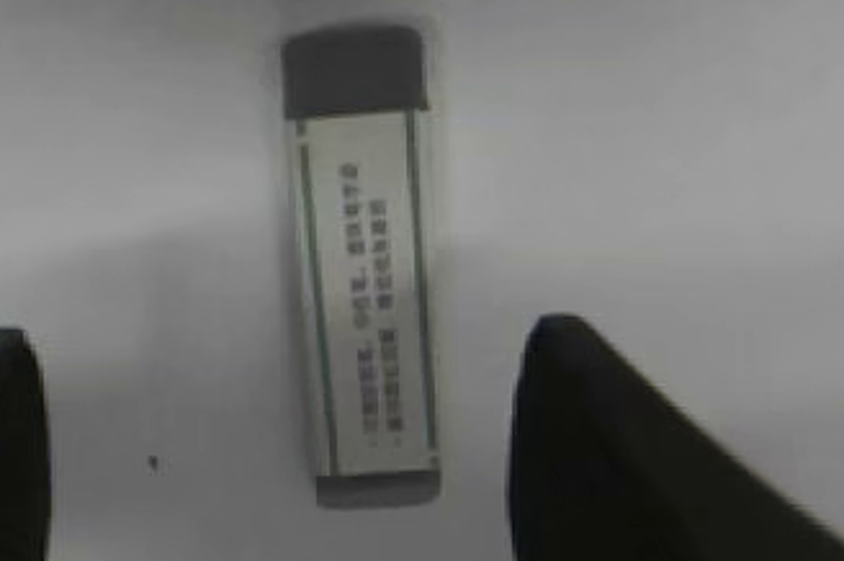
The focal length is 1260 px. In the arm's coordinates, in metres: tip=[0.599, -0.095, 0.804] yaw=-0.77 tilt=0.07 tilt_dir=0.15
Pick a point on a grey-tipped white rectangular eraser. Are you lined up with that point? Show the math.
Grey-tipped white rectangular eraser: at (366, 271)
Spot straight below the gripper: (270, 259)
Error right in the picture ≈ 0.011 m
Error up in the picture ≈ 0.003 m
Picture right, in the arm's axes = (cos(yaw), sin(yaw)) = (cos(-0.77), sin(-0.77)) = (0.718, -0.696)
Picture up, in the arm's axes = (-sin(yaw), cos(yaw)) = (0.696, 0.718)
Move = error right × picture right + error up × picture up = 0.011 × (0.718, -0.696) + 0.003 × (0.696, 0.718) = (0.010, -0.006) m
New position = tip + move = (0.599, -0.095) + (0.010, -0.006) = (0.609, -0.101) m
Length of the move = √(0.010² + (-0.006)²) = 0.012 m
Lined up (within 0.02 m)? 0.012 < 0.02, so yes
